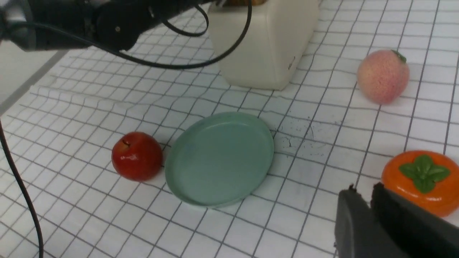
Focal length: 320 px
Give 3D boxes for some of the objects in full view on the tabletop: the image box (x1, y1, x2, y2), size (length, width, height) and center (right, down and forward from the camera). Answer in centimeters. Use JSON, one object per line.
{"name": "pink peach", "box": [357, 49, 410, 105], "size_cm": [7.0, 5.5, 7.6], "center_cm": [23.4, -6.9, 49.9]}
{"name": "red apple", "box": [112, 132, 163, 182], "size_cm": [7.5, 5.5, 7.0], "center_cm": [-14.9, 5.4, 55.3]}

